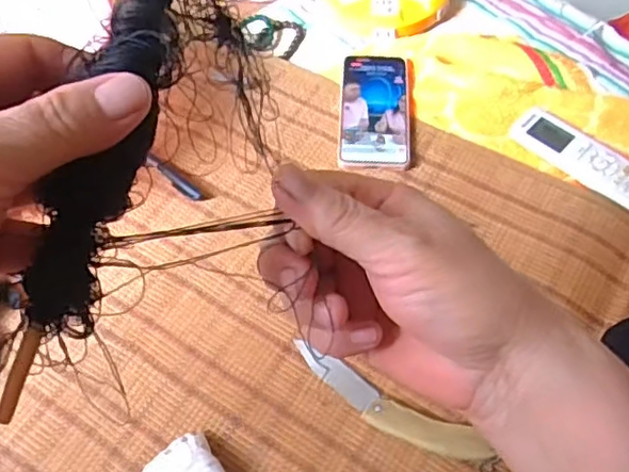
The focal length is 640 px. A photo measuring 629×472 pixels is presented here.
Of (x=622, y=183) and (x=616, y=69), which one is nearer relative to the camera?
(x=622, y=183)

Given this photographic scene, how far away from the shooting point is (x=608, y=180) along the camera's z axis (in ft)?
2.146

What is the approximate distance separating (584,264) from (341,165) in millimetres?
263

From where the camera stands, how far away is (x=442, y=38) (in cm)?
76.4

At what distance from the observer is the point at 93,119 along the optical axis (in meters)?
0.191

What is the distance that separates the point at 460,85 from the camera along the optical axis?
2.409ft

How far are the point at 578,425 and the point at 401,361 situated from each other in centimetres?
7.1

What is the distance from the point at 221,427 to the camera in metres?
0.544

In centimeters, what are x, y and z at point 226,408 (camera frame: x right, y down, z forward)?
(-7.6, 15.0, 55.2)

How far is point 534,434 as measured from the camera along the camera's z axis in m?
0.242

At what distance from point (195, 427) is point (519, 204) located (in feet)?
1.263

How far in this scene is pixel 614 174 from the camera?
659 millimetres

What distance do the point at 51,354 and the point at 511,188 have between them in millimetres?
480

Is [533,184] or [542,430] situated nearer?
[542,430]

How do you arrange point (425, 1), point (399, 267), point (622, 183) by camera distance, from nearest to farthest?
point (399, 267) → point (622, 183) → point (425, 1)

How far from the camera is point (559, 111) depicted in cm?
72.2

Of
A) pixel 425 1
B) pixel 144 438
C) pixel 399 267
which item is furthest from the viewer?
pixel 425 1

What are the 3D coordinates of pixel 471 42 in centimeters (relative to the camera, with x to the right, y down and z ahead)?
(19.0, -23.5, 77.3)

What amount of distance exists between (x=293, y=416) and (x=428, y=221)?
35.1 centimetres

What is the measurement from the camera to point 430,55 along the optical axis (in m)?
0.754

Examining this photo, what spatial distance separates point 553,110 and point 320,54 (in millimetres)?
284

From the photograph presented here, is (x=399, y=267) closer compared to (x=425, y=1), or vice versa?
(x=399, y=267)

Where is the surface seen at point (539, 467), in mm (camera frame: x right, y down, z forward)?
(87, 90, 246)
